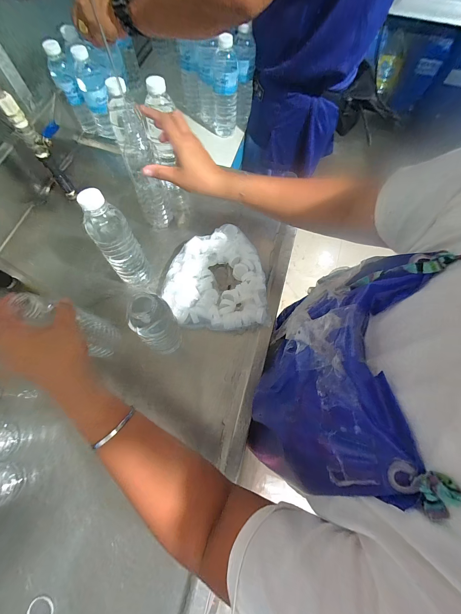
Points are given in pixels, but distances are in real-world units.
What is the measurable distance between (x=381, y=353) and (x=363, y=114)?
2.570 feet

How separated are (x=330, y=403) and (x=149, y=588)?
41.4 cm

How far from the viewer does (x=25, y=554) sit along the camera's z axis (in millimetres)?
368

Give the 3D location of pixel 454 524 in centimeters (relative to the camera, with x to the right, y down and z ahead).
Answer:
(11.2, 10.9, 12.4)

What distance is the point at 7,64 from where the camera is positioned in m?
0.487

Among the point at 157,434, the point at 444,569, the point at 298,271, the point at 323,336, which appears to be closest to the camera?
the point at 444,569

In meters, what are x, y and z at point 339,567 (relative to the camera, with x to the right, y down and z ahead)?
(0.068, 0.162, 0.155)

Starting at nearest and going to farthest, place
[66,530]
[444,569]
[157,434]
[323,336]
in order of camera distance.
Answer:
1. [444,569]
2. [323,336]
3. [157,434]
4. [66,530]

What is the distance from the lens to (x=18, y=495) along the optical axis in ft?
1.273

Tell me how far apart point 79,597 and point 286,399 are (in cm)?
41.5

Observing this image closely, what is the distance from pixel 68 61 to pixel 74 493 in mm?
876

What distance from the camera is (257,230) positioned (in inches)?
22.91

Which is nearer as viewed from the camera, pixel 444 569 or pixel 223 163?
pixel 444 569

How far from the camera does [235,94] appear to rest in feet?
2.117

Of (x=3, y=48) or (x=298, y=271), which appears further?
(x=298, y=271)

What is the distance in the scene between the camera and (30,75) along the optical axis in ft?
1.761

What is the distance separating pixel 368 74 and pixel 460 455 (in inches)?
32.71

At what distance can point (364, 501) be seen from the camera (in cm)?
16.5

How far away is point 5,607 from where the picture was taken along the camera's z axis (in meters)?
0.339

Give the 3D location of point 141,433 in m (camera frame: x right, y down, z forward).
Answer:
(-0.094, 0.134, 0.264)

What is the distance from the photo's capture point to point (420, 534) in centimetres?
13.0

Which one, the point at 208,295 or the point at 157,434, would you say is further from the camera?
the point at 208,295

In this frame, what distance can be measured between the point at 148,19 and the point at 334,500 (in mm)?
722
